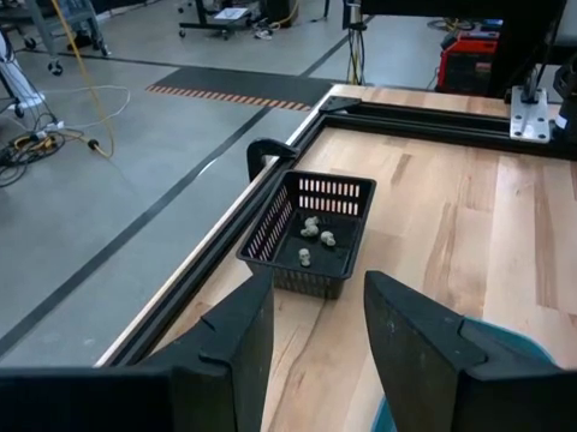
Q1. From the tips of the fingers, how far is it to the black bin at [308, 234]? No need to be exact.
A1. Approximately 14 inches.

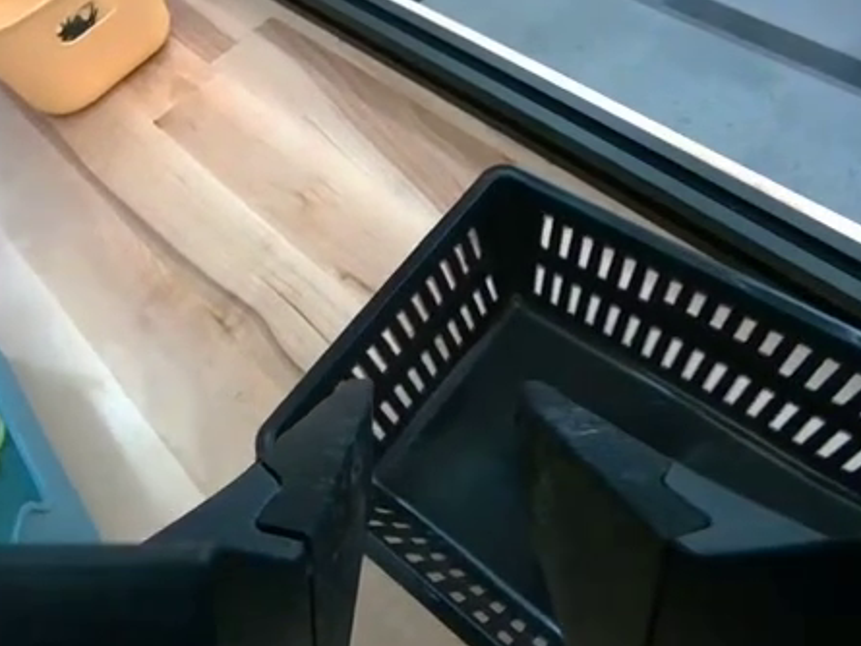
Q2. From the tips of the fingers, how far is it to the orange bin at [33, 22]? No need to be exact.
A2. Approximately 11 inches.

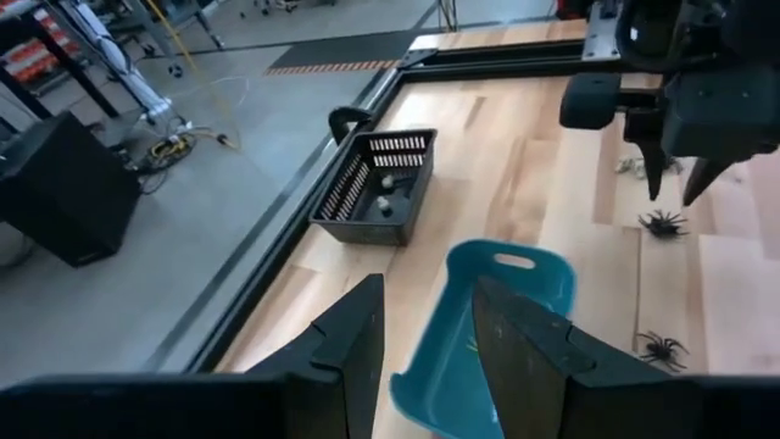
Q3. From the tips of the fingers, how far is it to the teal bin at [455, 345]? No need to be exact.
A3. Approximately 10 inches.

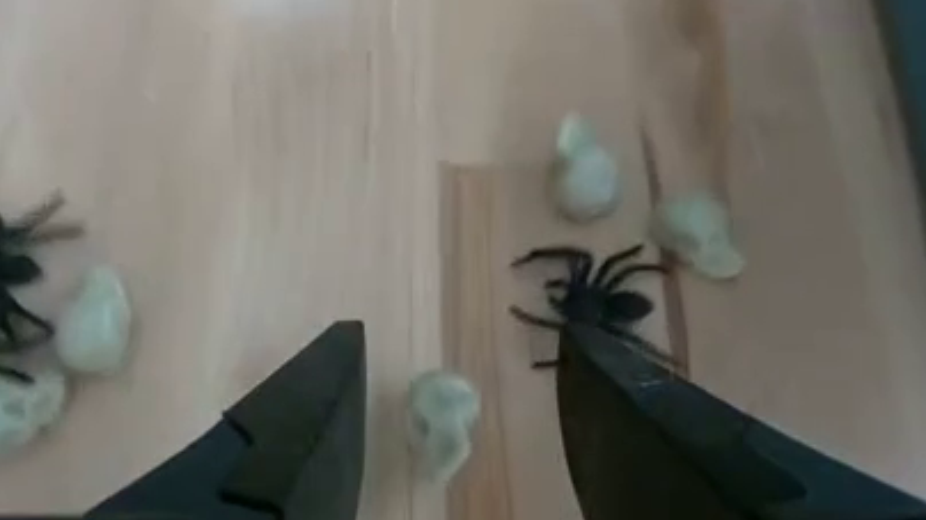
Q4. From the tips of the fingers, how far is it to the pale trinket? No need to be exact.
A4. Approximately 1 inch.

